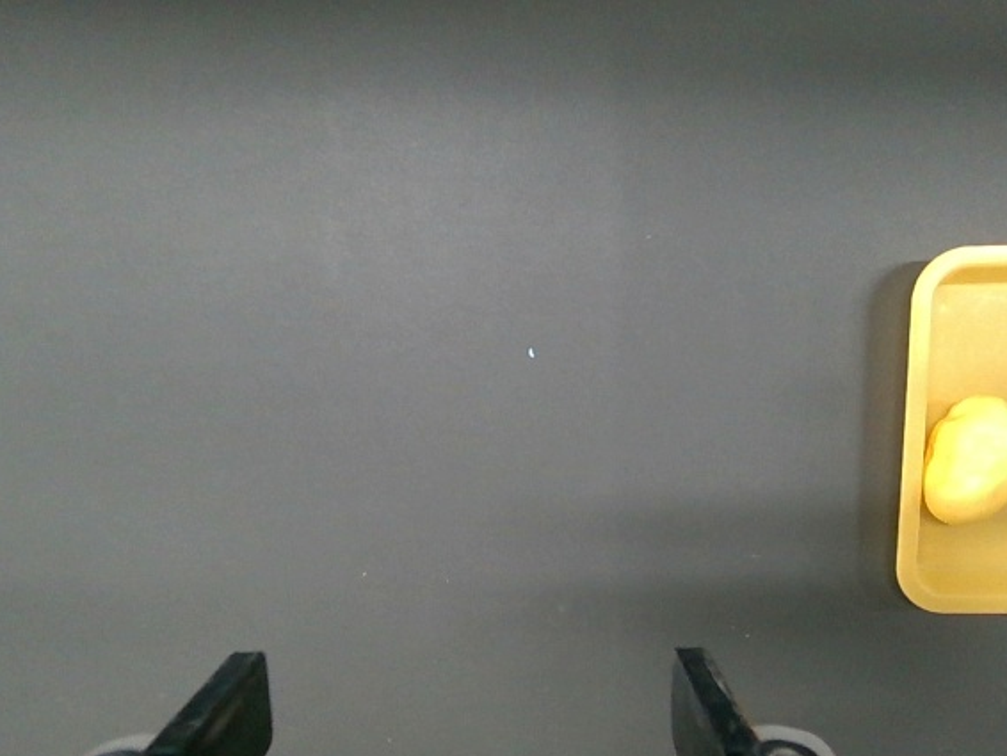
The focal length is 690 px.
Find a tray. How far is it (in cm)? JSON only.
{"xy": [990, 587], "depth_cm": 50.1}
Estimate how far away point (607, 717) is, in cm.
55.3
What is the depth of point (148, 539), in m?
0.55
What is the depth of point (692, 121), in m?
0.49
